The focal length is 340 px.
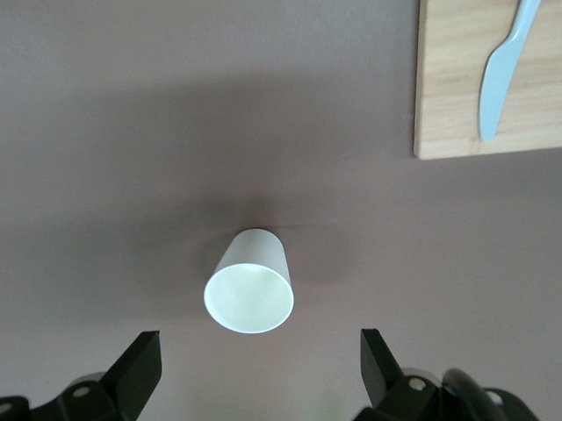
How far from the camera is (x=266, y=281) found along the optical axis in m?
0.346

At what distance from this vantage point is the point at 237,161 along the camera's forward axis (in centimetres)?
32.2

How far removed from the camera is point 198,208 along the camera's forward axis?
344 millimetres

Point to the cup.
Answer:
[250,282]

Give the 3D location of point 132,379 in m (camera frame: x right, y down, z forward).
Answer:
(-0.054, 0.060, 0.121)

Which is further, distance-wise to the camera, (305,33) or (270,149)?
(270,149)

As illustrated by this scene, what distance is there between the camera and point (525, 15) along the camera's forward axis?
0.257m

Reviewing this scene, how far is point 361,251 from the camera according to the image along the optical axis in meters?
0.361

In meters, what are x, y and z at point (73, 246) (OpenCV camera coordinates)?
(-0.227, 0.037, 0.365)

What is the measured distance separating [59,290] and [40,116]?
20.2cm

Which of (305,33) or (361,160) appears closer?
(305,33)

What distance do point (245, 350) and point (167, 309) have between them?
0.110 meters

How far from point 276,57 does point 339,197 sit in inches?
5.55

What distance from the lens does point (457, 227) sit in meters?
0.346

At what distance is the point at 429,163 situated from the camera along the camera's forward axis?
0.319 meters

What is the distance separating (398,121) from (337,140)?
0.183 ft

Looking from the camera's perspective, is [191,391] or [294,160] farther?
[191,391]

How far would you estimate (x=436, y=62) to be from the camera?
0.273 m
